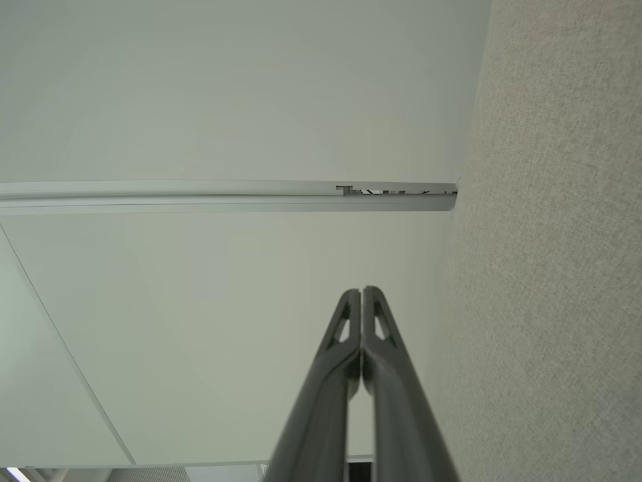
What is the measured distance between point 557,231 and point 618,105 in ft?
0.232

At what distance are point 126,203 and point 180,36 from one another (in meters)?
0.283

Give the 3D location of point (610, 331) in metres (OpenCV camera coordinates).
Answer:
(0.141, 0.043, 0.141)

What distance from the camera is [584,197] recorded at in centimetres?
16.6

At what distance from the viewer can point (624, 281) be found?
0.136m

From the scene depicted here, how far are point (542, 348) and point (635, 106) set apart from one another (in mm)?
141

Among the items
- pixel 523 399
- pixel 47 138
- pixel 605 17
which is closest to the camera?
pixel 605 17

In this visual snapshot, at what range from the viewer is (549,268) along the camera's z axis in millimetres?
189

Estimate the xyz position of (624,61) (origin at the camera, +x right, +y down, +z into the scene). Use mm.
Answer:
(146, -88, 145)

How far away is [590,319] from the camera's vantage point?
15.5cm

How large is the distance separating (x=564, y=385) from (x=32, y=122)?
762 millimetres

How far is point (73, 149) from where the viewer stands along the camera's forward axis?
0.575 metres

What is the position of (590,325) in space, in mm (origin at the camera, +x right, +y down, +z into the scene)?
(142, 44, 155)

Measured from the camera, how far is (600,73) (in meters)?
0.160

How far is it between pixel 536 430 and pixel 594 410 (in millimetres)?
59

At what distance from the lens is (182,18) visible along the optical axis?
1.627 feet

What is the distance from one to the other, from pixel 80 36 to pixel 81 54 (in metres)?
0.024

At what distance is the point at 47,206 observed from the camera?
611mm

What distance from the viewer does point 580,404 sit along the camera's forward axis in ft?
0.510

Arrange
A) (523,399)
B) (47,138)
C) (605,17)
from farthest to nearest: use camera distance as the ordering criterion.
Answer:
1. (47,138)
2. (523,399)
3. (605,17)

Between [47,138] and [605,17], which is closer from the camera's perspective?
[605,17]
